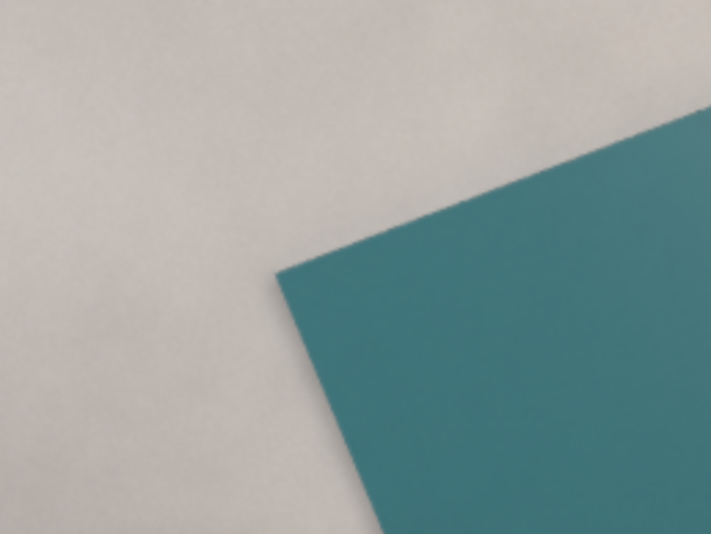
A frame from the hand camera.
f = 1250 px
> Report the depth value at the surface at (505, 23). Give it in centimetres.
18.0
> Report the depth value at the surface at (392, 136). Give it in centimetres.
18.4
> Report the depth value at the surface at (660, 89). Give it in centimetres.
17.8
